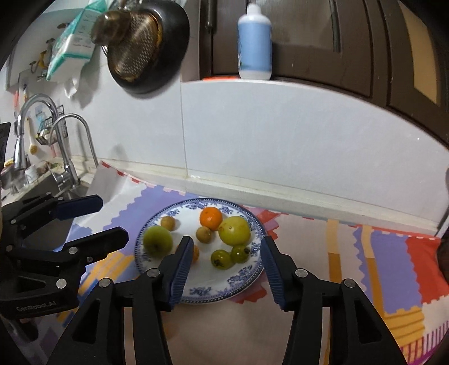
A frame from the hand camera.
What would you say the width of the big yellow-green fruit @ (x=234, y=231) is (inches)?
about 1.8 in
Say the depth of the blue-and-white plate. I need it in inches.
about 8.2 in
